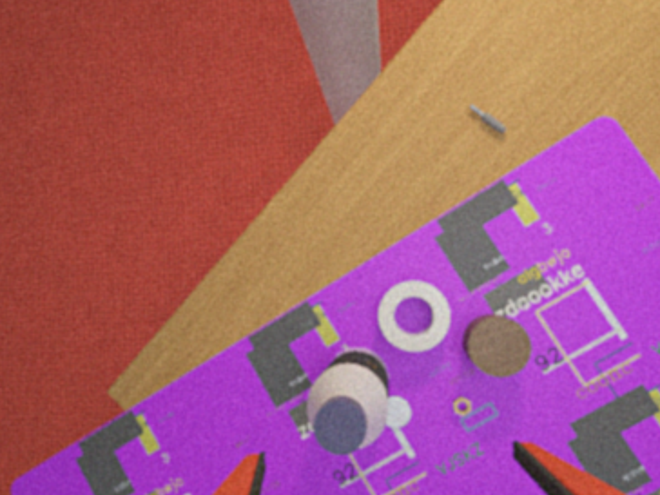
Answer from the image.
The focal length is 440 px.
[request] left or right for the cylinder
[reply] right
[request] what's the forward distance to the nut from the fingertips along the approach axis
In inches, please.
[reply] 9.1
[request] I want to know the distance between the gripper fingertips and point [325, 381]. In inches, please.
[reply] 6.6
[request] How far is the cylinder in front of your fingers, counting only the direction they point (inches)?
[reply] 8.2
[request] What's the straight-line gap from fingertip to the coin (inches)?
[reply] 10.4
[request] the 3d offset from hand to the plug in hand frame
In inches, please.
[reply] 4.9 right / 6.0 up / 9.9 forward
[request] How far does the hand have to reach forward to get level with the bottle (inches)?
[reply] 5.7
[request] Under 7 inches from my fingertips to the roll of tape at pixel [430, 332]? Yes or no?
[reply] no
